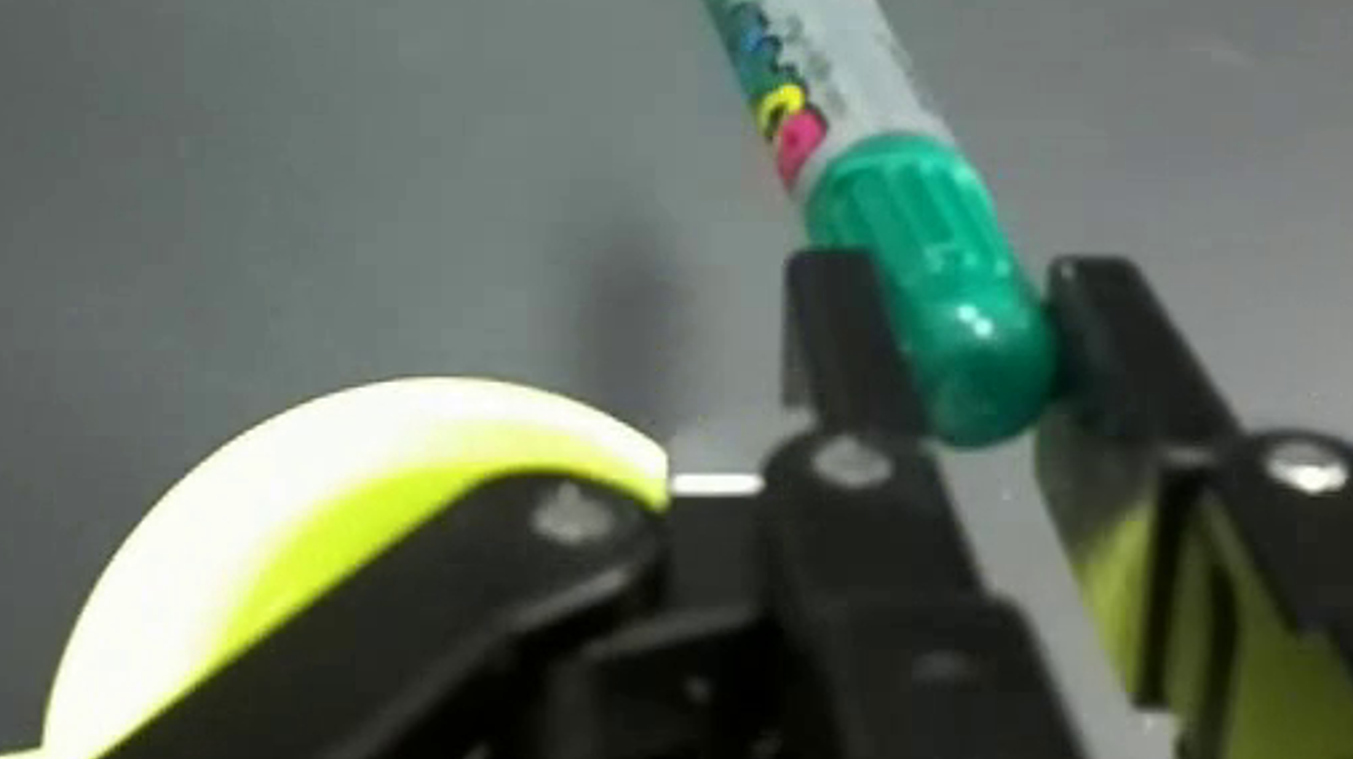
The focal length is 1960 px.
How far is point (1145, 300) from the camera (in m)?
0.157
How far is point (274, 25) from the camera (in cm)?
35.0
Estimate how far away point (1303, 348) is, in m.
0.336
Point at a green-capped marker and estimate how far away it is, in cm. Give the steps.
Pixel: (891, 193)
Edge pixels: (795, 200), (939, 118)
Size in pixels = √((939 − 795)² + (200 − 118)²) = 166 px
Actual size ≈ 1.6 cm
Distance = focal length × actual size / size in pixels = 1960 × 1.6 / 166 = 18.9 cm
